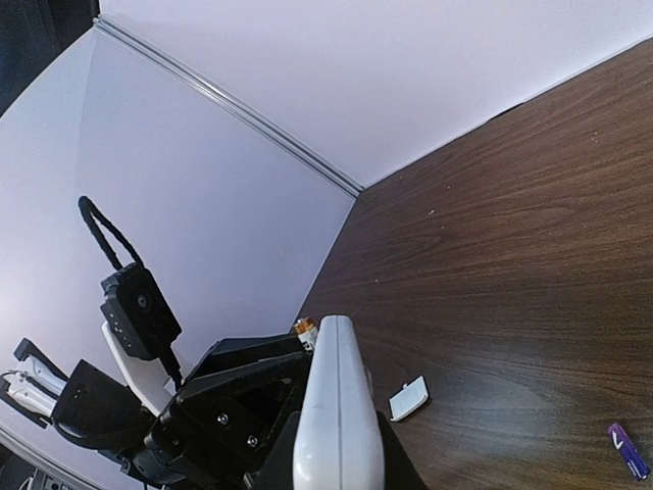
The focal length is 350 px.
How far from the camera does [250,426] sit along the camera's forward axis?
17.1cm

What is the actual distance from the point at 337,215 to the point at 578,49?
69.3cm

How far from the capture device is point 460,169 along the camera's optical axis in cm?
51.8

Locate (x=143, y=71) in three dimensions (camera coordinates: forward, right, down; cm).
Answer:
(75.5, -50.4, -45.8)

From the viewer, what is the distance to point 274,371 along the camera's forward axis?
6.42 inches

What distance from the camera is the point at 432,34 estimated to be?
1.532ft

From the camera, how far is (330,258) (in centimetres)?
81.7

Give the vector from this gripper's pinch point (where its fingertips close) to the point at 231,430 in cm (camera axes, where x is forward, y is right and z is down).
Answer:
(7.3, -5.7, 4.8)

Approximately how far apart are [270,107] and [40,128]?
1.996 ft

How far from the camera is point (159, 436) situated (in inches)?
5.98

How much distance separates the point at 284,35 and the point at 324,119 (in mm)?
230

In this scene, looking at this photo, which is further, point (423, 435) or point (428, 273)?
point (428, 273)

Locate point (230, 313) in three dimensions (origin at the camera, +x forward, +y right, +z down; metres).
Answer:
(0.753, -0.230, 0.160)

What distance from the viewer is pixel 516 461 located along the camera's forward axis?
19.5cm

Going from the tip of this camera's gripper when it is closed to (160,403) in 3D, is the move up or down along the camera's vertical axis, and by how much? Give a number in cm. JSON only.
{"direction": "down", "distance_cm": 4.4}

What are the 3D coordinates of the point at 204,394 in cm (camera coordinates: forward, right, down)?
(16.0, -6.6, 7.9)

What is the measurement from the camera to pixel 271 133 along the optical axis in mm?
872

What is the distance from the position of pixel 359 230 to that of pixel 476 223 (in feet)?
1.203

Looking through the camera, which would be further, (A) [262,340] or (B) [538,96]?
(B) [538,96]

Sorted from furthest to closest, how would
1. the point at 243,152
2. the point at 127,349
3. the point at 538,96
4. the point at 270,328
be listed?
1. the point at 243,152
2. the point at 270,328
3. the point at 538,96
4. the point at 127,349

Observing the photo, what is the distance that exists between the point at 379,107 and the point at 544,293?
0.516m

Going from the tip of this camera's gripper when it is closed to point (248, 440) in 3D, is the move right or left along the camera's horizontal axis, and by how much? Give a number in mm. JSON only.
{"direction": "left", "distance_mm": 48}

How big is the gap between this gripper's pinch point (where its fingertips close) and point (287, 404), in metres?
0.089

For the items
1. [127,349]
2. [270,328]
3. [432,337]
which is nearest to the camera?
[127,349]

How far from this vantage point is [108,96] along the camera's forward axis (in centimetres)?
70.6

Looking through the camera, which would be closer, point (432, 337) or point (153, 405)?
point (153, 405)

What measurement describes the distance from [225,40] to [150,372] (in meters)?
0.730
